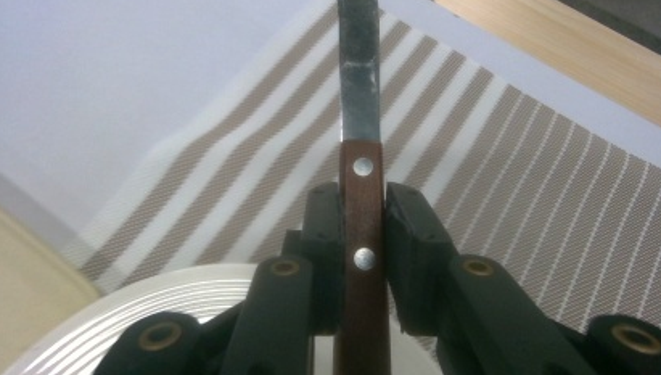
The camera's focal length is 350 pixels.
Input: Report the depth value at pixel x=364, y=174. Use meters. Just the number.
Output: 0.092
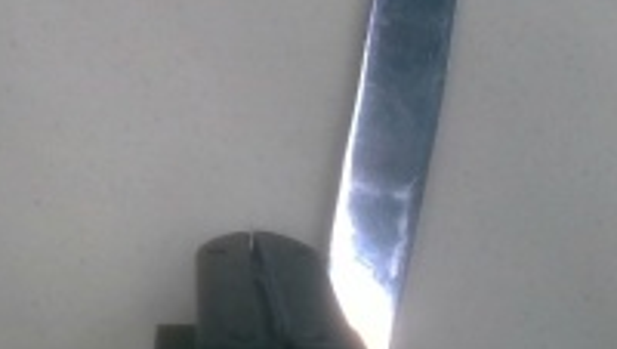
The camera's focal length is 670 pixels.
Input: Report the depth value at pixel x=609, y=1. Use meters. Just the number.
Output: 0.142
